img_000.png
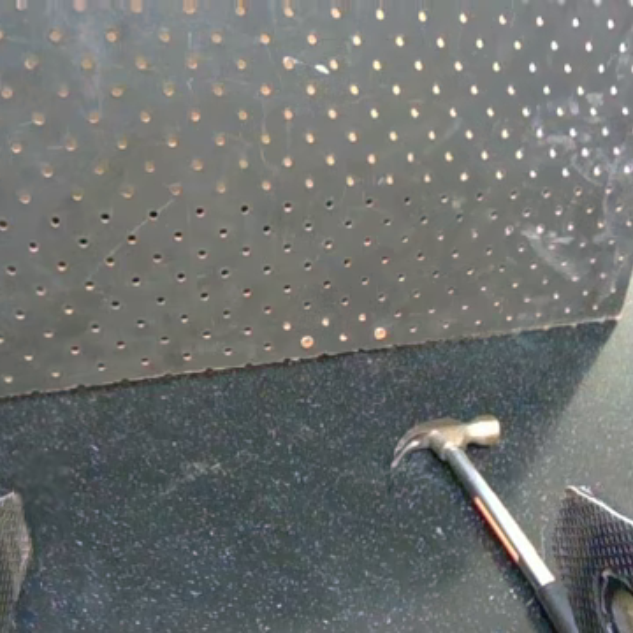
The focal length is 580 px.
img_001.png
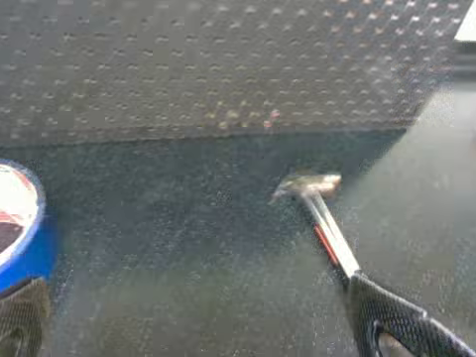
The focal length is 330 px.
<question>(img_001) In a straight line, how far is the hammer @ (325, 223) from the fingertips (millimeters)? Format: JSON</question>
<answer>{"result_mm": 233}</answer>
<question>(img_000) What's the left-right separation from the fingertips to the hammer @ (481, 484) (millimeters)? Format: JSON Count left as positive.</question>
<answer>{"left_mm": -90}</answer>
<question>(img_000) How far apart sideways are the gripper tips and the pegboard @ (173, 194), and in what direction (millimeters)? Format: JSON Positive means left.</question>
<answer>{"left_mm": 69}</answer>
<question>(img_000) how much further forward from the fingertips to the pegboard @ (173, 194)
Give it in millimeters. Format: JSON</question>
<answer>{"result_mm": 232}</answer>
